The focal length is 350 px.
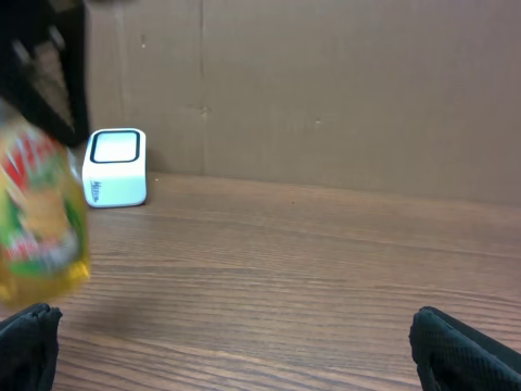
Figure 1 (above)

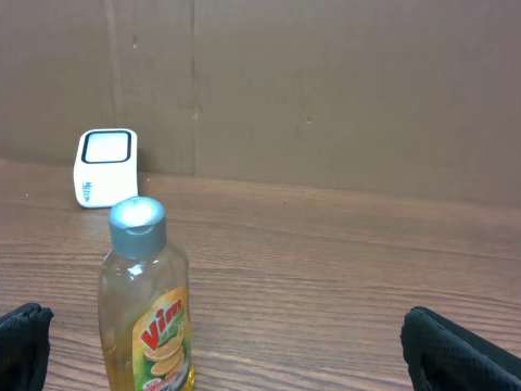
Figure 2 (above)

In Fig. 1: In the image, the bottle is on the left.
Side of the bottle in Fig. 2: left.
